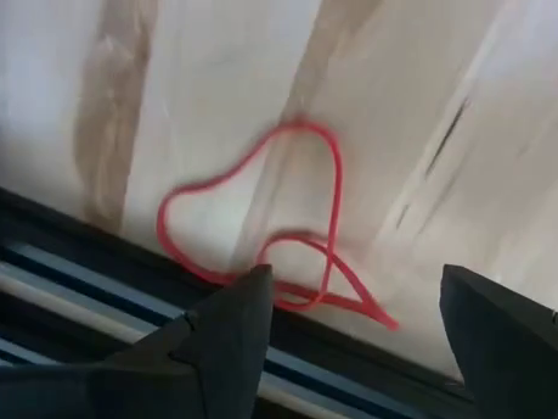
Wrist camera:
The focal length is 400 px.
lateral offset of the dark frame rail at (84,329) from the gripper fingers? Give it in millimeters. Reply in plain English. To line the gripper up with the dark frame rail at (84,329), it needs to move 114 millimeters to the left.
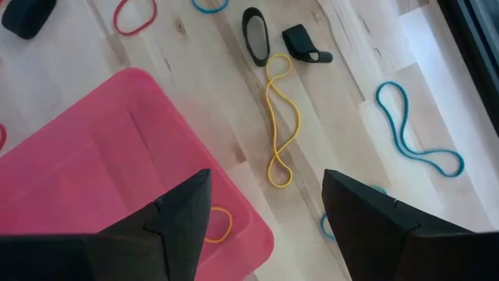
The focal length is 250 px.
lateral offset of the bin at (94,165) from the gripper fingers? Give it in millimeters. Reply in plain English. To line the gripper up with the bin at (94,165), it needs to move 165 millimeters to the left.
